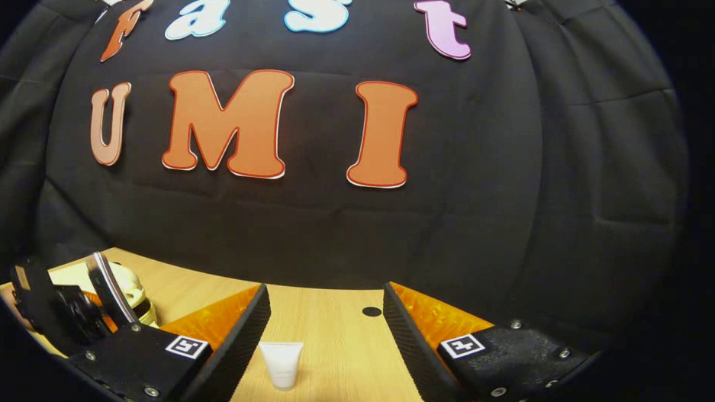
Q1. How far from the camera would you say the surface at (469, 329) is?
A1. 88 millimetres

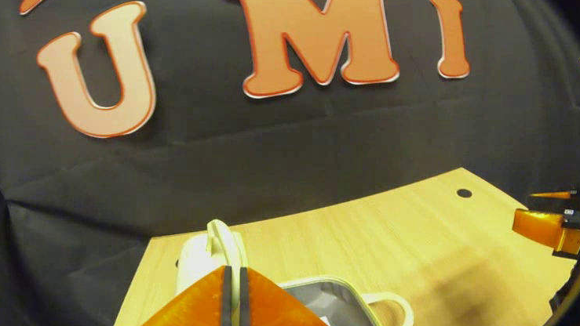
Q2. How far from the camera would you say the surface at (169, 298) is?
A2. 476 millimetres

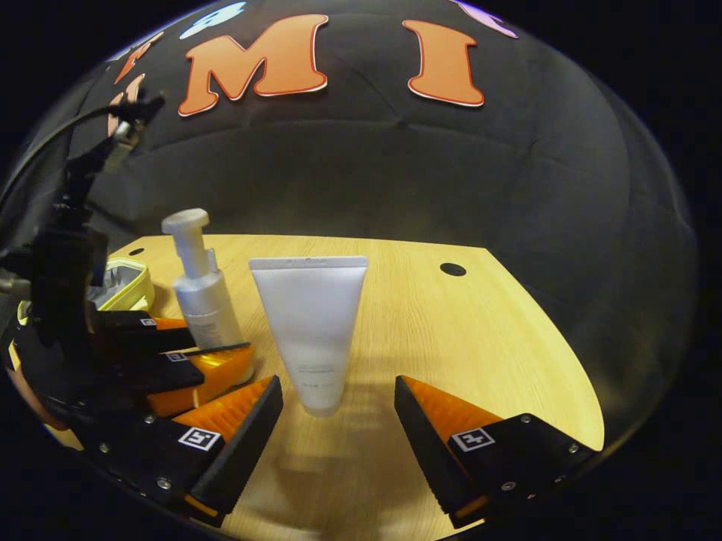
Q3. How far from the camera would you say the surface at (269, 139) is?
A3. 408 millimetres

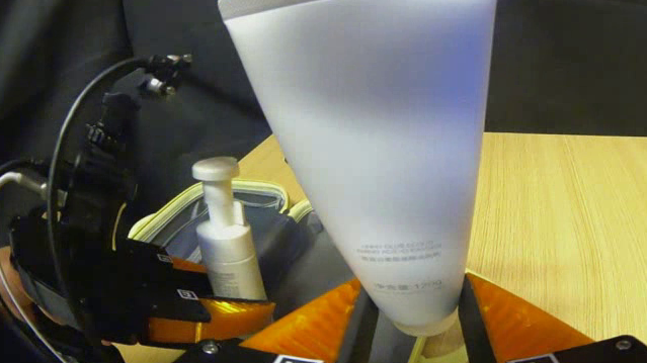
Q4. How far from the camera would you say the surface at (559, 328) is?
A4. 80 millimetres

